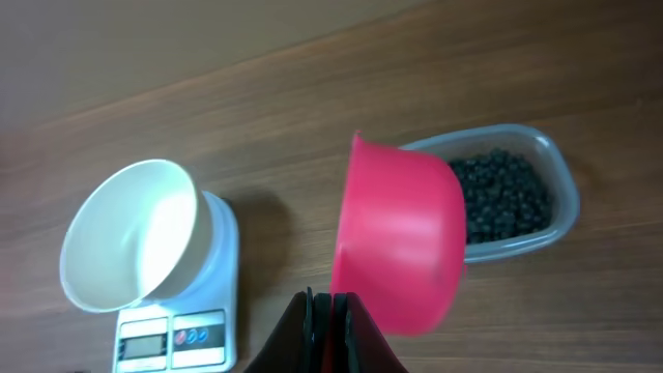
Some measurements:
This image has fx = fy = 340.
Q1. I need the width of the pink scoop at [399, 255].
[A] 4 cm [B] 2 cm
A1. [A] 4 cm

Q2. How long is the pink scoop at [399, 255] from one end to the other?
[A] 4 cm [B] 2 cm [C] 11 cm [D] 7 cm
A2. [D] 7 cm

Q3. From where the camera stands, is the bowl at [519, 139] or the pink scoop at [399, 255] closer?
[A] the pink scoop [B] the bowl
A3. [A] the pink scoop

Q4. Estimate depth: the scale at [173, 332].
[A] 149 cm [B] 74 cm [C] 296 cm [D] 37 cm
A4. [D] 37 cm

